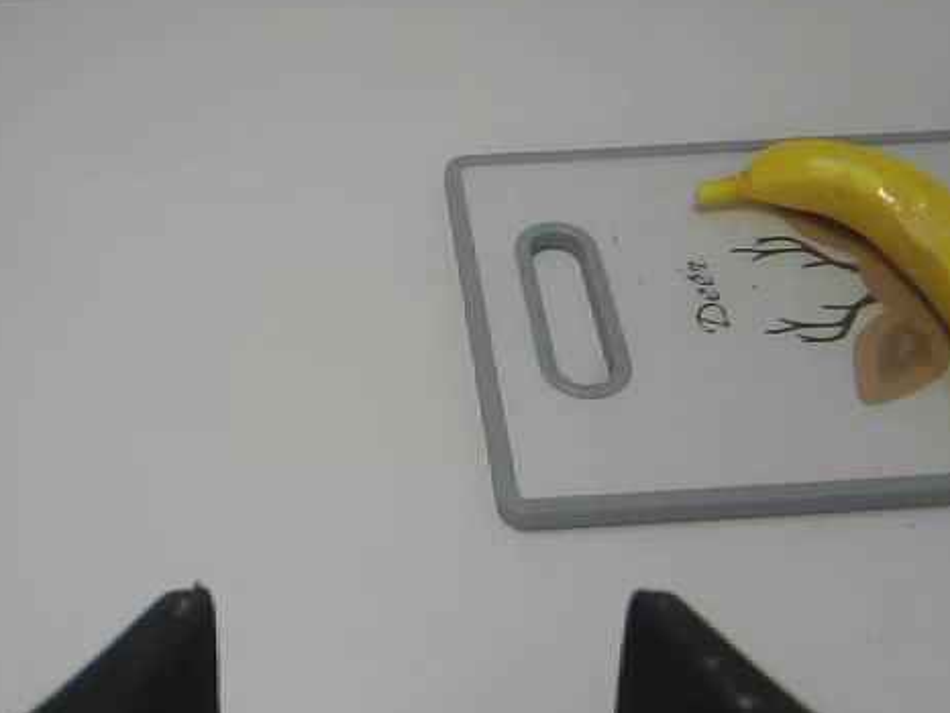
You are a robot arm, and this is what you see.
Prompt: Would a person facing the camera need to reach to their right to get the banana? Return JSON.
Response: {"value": "no"}

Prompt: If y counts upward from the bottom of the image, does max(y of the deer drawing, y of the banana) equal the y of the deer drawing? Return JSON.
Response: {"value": "no"}

